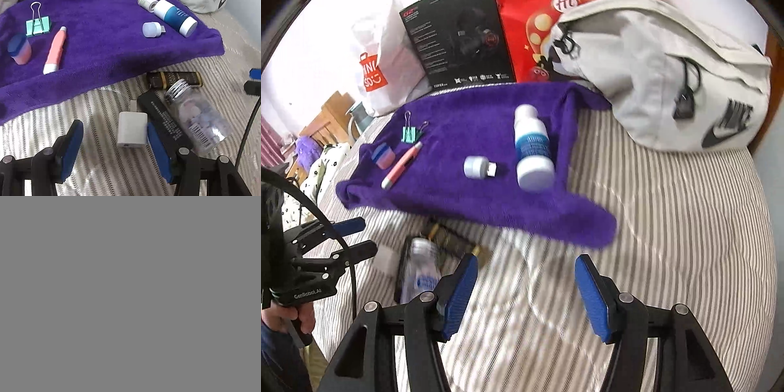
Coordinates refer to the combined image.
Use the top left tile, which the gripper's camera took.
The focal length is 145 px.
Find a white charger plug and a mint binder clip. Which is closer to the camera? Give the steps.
White charger plug: at (132, 130), depth ≈ 11.6 cm
Mint binder clip: at (38, 25), depth ≈ 19.2 cm
Comparison: 11.6 < 19.2
Closer to the camera: white charger plug
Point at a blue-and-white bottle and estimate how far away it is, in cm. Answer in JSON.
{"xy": [174, 18], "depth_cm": 20.4}
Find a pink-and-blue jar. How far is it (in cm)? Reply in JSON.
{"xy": [19, 50], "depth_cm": 14.6}
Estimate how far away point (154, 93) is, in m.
0.15
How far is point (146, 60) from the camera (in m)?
0.15
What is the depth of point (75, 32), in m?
0.20
